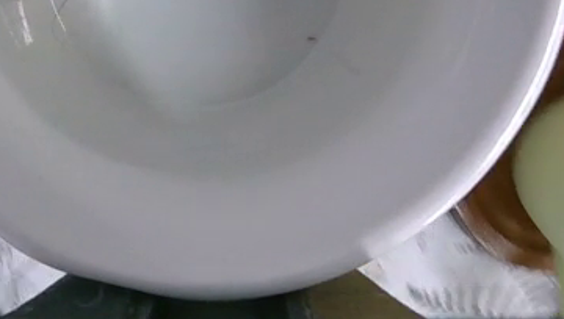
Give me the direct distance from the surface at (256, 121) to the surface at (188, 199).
Around 2.2 centimeters.
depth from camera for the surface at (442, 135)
8.7 centimeters, roughly.
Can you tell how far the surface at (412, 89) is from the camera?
Its depth is about 9.2 centimeters.
